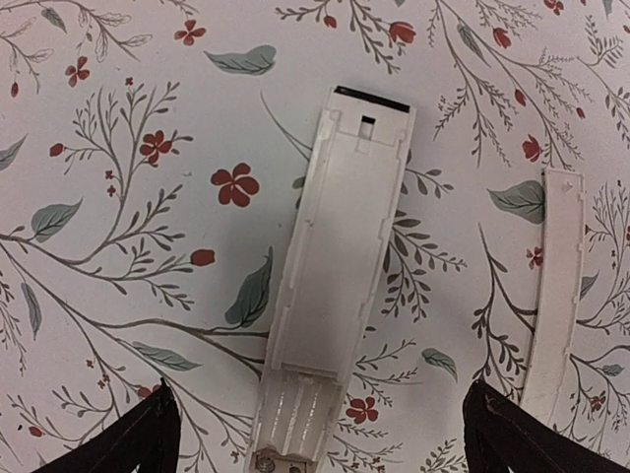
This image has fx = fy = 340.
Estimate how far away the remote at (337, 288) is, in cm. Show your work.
Physical size ~ 2.8 cm
Endpoints: (283, 276), (373, 297)
Apparent size = sqrt((373 - 283)**2 + (297 - 276)**2) = 92 px
Depth = focal length * physical size / apparent size = 340 * 2.8 / 92 = 10.3 cm
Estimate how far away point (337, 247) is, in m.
0.099
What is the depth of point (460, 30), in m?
0.123
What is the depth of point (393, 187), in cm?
9.8
